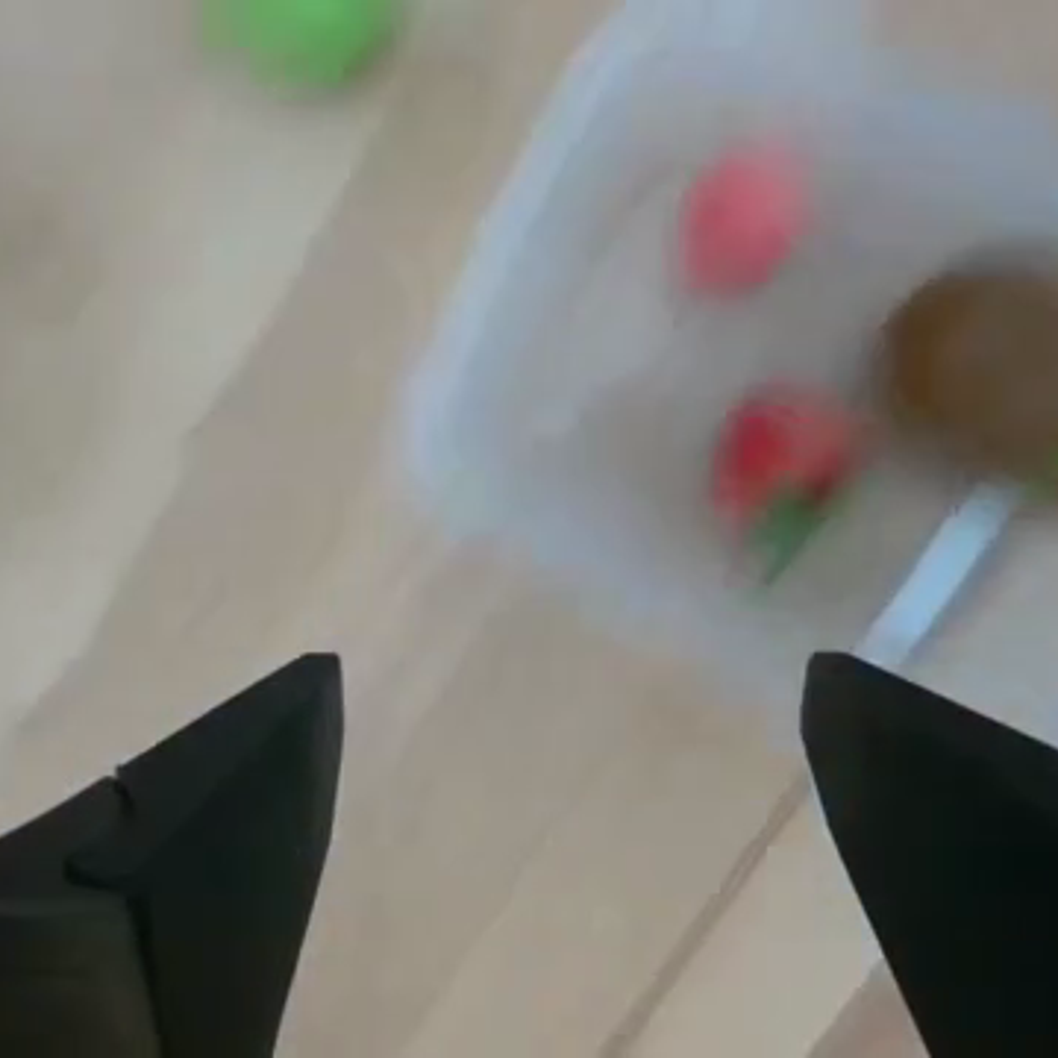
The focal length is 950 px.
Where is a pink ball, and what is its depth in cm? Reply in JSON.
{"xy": [742, 210], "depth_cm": 22.7}
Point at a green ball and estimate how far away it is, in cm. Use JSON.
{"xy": [312, 42], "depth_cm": 22.6}
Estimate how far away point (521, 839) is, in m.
0.264
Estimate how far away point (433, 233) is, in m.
0.250
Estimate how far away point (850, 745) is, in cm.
9.4
